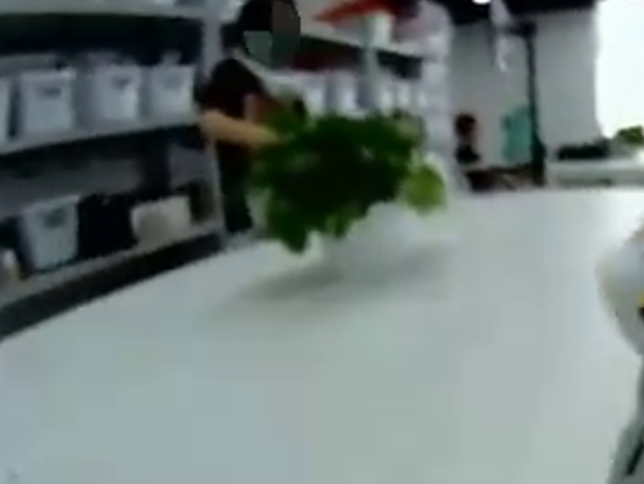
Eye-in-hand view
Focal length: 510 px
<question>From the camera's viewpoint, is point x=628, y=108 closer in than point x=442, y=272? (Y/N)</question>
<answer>N</answer>
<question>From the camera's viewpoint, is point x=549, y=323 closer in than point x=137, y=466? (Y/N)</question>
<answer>N</answer>
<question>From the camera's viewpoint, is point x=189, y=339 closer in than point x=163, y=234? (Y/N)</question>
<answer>Y</answer>
